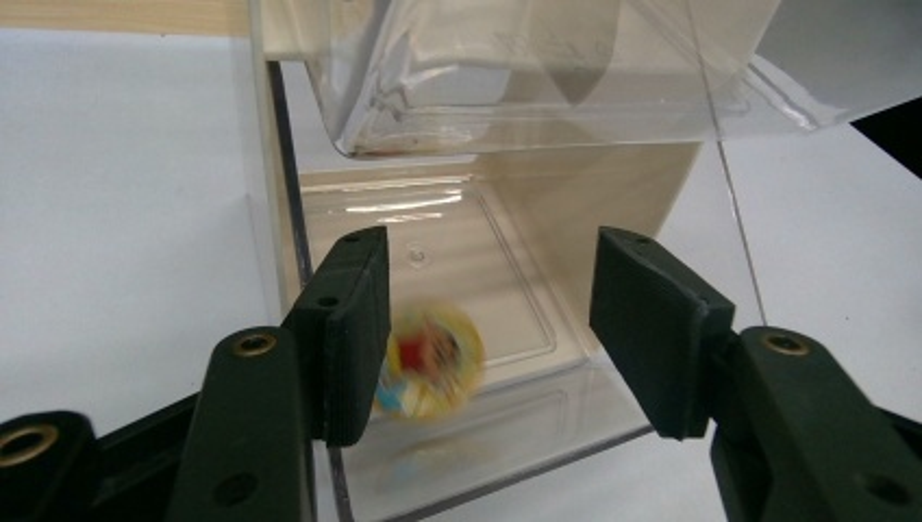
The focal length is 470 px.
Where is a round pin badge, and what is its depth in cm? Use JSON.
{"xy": [433, 362], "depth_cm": 18.6}
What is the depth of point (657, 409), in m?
0.085
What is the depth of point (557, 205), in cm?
22.7
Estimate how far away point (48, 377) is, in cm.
16.0
